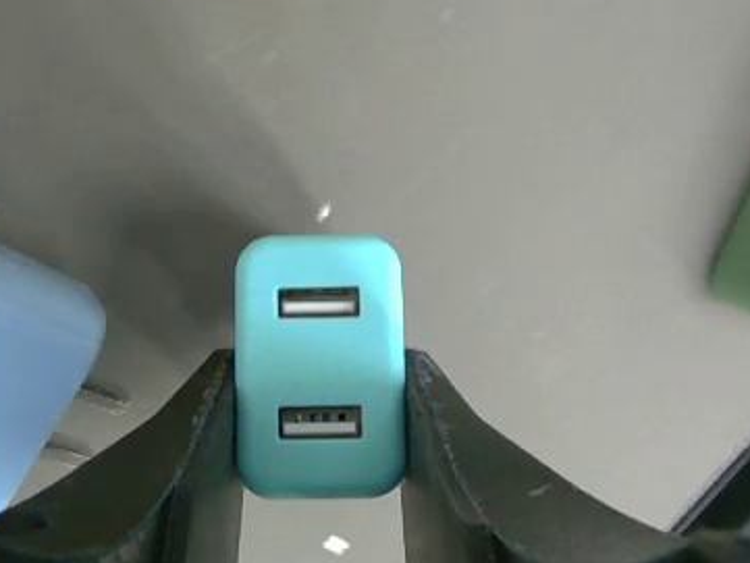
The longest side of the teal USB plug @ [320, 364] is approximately 4.2cm.
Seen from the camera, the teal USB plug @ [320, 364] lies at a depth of 13.0cm.
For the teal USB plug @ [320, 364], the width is 2.7cm.
